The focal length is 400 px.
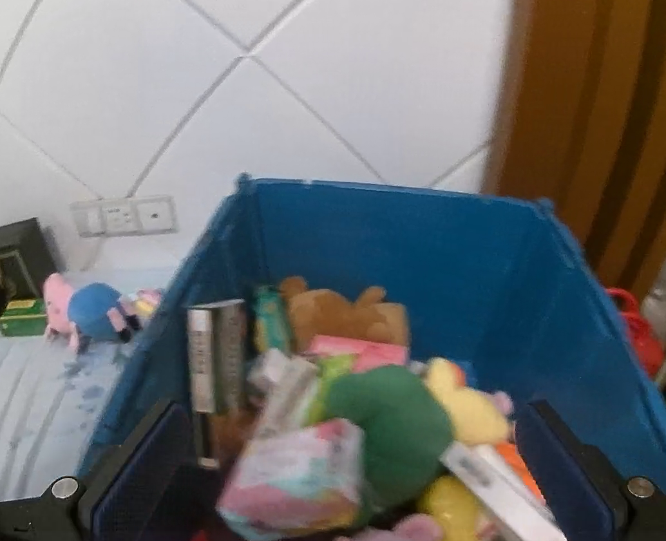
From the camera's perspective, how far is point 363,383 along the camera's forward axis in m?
0.289

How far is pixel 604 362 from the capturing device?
28.6cm

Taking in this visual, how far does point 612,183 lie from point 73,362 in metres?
1.041

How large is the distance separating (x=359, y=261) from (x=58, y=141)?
656mm

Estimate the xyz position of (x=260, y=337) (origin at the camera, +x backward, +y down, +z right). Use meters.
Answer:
(-0.433, 0.073, -0.081)

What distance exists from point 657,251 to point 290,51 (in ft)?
2.812

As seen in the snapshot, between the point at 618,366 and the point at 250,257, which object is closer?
the point at 618,366

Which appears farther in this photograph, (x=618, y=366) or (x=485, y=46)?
(x=485, y=46)

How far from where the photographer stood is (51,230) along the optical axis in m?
0.754

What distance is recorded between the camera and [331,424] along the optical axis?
10.21 inches

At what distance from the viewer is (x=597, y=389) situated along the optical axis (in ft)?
0.943

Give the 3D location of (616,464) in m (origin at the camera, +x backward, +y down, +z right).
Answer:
(-0.233, 0.156, 0.229)

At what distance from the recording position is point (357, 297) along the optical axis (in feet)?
1.909

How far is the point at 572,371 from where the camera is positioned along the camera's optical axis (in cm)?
33.5

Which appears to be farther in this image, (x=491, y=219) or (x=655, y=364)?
(x=655, y=364)

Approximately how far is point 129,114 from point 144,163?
10.5 centimetres

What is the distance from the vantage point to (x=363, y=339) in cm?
48.1

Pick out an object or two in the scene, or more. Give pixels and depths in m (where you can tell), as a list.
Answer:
- green box [19,324]: 0.626 m
- blue plastic bin [426,233]: 0.519 m
- red bag [634,328]
